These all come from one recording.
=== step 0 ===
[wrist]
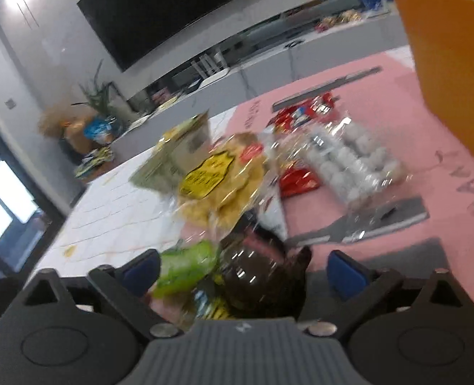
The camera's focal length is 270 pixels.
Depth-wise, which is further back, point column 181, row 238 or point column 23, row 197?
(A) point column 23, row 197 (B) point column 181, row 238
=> (A)
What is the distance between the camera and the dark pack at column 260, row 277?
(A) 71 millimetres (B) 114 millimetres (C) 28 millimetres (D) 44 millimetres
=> (B)
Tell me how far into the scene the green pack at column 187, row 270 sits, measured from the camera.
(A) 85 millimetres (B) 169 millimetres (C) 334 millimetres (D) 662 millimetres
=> (B)
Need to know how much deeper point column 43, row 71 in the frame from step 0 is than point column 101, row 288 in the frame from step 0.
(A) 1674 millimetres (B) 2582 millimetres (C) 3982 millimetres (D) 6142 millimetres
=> (A)
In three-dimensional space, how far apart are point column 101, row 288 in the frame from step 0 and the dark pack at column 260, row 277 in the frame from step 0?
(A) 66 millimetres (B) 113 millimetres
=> (A)
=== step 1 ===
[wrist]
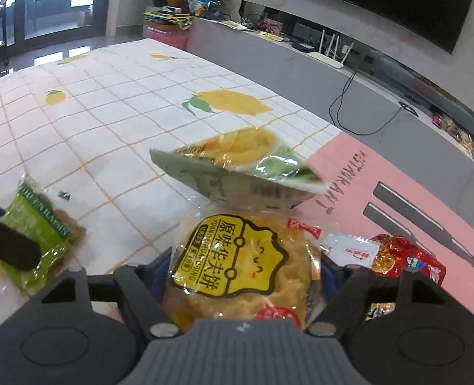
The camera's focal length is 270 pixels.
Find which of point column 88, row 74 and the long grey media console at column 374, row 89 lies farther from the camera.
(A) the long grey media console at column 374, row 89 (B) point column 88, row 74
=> (A)
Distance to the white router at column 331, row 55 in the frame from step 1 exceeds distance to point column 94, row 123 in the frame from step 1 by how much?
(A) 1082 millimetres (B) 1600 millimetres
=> (A)
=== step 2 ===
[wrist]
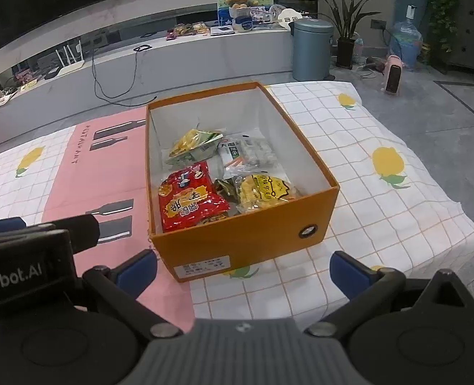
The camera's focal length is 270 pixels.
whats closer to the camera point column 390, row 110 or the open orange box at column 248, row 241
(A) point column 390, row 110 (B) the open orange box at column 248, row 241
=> (B)
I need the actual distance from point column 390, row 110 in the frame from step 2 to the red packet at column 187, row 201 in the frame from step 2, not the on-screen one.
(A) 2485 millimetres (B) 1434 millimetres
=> (B)
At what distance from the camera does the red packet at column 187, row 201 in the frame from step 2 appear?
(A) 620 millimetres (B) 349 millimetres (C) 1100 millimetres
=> (B)
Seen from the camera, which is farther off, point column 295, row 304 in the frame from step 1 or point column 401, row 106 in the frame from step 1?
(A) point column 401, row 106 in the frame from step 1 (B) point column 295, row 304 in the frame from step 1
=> (A)
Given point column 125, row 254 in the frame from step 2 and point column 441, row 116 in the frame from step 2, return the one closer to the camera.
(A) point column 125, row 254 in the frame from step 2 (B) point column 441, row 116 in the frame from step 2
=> (A)
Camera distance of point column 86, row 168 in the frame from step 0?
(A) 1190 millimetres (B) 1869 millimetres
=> (B)
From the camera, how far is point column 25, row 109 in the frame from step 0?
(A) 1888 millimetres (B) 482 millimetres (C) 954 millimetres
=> (A)
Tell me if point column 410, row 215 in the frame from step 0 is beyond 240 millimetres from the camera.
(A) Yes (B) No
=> (B)
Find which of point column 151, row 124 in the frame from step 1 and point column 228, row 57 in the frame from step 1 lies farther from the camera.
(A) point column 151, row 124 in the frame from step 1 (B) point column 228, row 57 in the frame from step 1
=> (B)
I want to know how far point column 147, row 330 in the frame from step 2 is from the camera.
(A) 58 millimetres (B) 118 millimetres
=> (A)
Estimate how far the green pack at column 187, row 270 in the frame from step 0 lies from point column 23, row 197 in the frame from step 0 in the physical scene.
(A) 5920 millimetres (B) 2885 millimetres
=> (B)
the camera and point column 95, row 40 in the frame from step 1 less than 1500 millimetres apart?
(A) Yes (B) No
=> (B)
